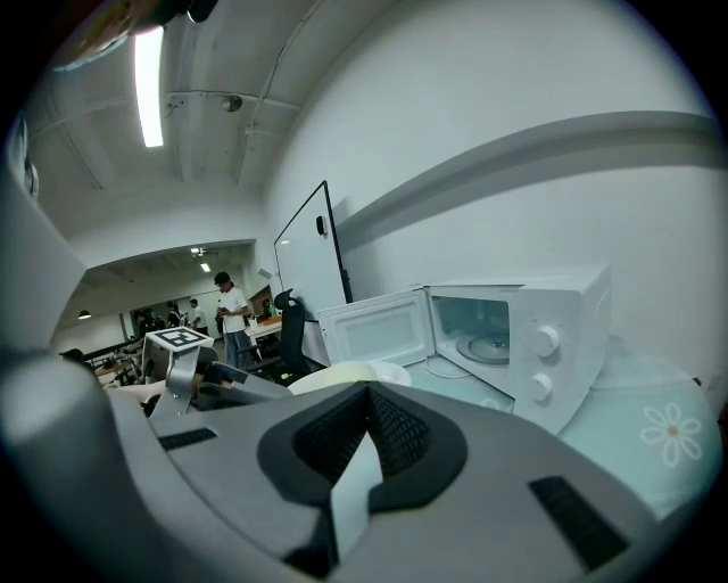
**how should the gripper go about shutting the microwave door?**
push it gently from the outside

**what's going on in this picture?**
a gripper is in front of an open white microwave on a table with a pale flowered cloth, with a whiteboard and a few people further back in the room.

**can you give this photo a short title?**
gripper facing an open microwave

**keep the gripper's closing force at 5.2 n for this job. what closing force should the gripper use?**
5.2 n

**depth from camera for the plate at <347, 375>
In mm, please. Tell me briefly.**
Roughly 205 millimeters.

